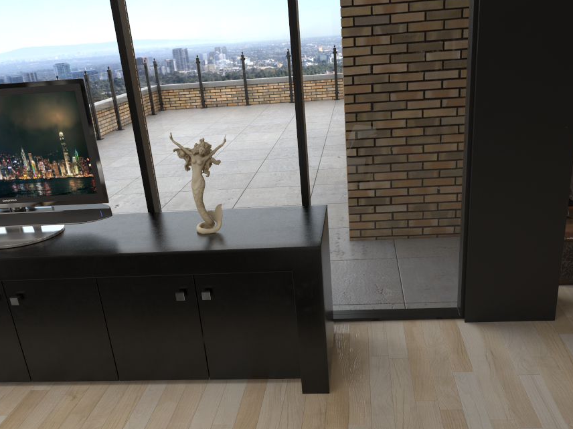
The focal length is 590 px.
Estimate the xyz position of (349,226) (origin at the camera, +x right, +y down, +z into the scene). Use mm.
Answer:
(346, 69, 3268)

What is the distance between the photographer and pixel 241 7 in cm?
300

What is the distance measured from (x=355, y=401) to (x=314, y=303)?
51 cm

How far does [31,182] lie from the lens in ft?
9.40

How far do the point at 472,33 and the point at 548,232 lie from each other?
1071mm

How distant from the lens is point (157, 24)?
10.1 ft

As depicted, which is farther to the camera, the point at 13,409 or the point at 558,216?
the point at 558,216

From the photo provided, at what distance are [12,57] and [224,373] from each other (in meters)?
1.96

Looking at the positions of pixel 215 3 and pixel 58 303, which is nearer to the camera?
pixel 58 303

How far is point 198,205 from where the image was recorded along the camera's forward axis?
274 centimetres

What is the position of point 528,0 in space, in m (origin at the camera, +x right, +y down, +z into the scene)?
(1.09, -0.95, 2.76)

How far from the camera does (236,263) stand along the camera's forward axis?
8.35ft

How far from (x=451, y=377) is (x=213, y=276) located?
1225 millimetres

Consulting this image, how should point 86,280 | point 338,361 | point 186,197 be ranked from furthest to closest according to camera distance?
1. point 186,197
2. point 338,361
3. point 86,280

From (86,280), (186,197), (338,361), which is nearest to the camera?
(86,280)

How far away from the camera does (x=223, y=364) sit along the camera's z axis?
2805 millimetres

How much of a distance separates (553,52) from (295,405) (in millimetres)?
2017

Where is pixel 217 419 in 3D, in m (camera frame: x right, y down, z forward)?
(-0.31, 0.92, 2.57)

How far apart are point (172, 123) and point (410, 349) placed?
1728mm

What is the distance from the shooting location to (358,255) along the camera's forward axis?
3.31 m

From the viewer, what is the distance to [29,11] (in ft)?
10.2

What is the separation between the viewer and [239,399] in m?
2.71

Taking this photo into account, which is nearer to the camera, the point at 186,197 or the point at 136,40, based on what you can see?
the point at 136,40
